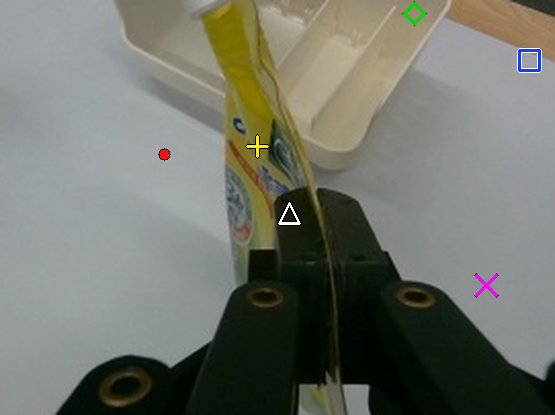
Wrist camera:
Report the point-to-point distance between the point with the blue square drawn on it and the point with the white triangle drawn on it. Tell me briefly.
They're about 38.7 cm apart.

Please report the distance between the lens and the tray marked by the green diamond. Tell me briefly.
33.8 cm from the camera.

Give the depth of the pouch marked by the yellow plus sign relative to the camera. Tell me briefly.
Depth: 13.3 cm.

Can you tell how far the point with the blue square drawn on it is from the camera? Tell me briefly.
Somewhere near 39.1 cm.

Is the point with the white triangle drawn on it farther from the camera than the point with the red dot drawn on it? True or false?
False

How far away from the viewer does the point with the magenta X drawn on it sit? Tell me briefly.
Roughly 32.5 cm.

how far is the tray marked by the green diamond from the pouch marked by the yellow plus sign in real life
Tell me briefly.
It's about 26.8 cm.

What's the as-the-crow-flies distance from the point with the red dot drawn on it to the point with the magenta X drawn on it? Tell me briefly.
Best guess: 27.1 cm.

